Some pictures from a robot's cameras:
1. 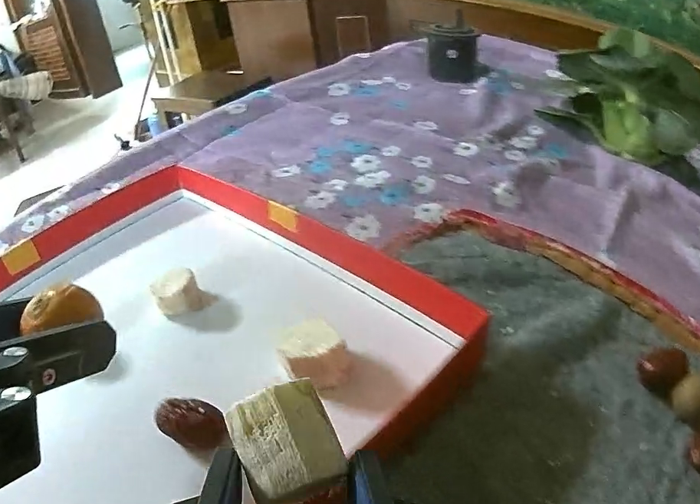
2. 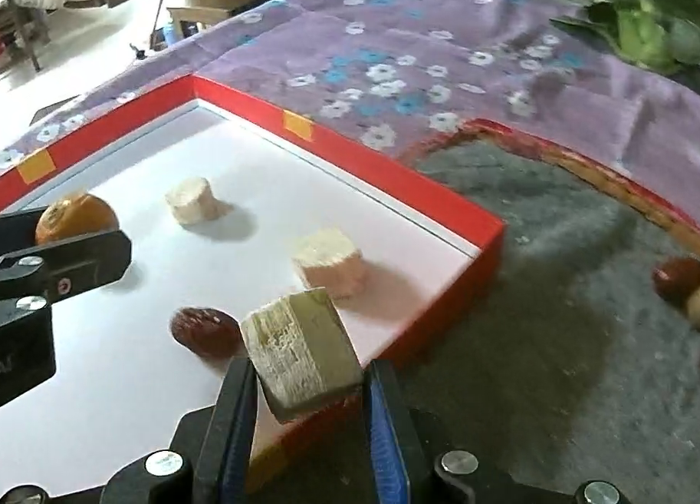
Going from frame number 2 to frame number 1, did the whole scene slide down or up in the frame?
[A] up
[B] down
B
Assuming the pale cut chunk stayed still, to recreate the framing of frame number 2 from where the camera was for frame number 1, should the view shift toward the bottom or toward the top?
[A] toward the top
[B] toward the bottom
B
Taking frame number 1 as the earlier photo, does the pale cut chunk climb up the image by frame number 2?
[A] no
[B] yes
B
